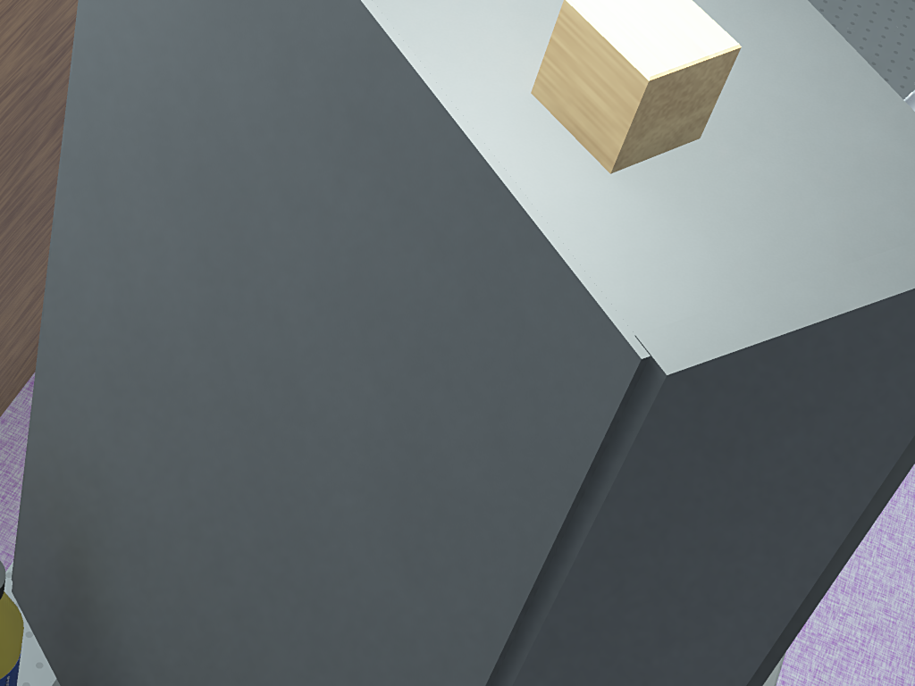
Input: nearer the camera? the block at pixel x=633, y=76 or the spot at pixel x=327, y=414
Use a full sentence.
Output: Of the block at pixel x=633, y=76 and the spot at pixel x=327, y=414, the camera is closer to the block at pixel x=633, y=76.
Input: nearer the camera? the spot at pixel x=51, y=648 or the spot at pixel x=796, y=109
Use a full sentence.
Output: Of the spot at pixel x=51, y=648 and the spot at pixel x=796, y=109, the camera is closer to the spot at pixel x=796, y=109.
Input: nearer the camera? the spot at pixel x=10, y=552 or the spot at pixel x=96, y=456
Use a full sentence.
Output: Of the spot at pixel x=10, y=552 and the spot at pixel x=96, y=456, the camera is closer to the spot at pixel x=96, y=456.
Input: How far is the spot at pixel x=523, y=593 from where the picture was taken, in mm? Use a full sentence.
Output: The camera sees the spot at pixel x=523, y=593 at a depth of 667 mm.
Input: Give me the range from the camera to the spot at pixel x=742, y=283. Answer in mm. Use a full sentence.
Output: Seen from the camera, the spot at pixel x=742, y=283 lies at a depth of 603 mm.
